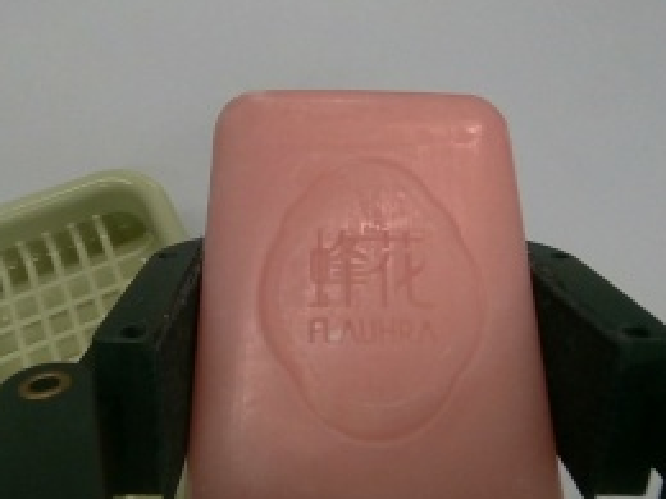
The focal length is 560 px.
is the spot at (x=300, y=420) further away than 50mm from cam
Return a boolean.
true

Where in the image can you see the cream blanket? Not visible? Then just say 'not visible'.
not visible

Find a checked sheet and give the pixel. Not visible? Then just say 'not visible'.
not visible

